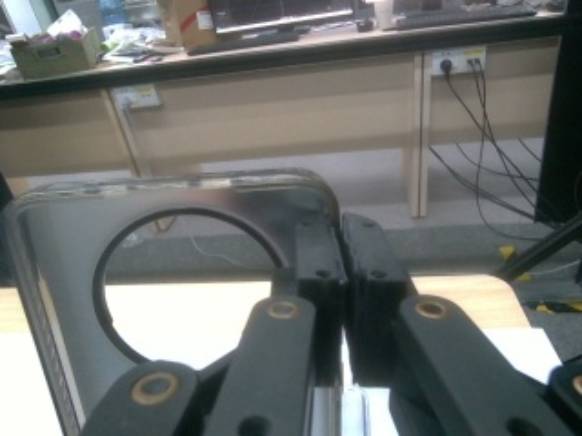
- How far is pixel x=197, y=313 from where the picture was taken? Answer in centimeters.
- about 43.1 cm
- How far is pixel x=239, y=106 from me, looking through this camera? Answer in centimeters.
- about 152.1 cm
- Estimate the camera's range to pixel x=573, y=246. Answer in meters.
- about 1.212 m
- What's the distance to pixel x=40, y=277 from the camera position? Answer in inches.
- about 5.5 in
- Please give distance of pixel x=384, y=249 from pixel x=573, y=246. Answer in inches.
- about 55.9 in
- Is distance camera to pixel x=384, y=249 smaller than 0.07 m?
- no
